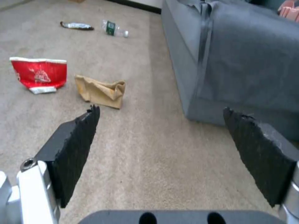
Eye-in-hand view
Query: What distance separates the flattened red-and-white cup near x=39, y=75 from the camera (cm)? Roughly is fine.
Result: Roughly 54 cm
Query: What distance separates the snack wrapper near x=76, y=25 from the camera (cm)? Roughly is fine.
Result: Roughly 101 cm
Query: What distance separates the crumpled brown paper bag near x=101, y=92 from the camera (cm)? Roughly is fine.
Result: Roughly 56 cm
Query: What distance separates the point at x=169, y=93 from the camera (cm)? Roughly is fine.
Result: Roughly 72 cm
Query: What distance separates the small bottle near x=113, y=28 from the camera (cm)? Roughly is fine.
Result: Roughly 103 cm
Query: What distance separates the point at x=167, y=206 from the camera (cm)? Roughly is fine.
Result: Roughly 38 cm
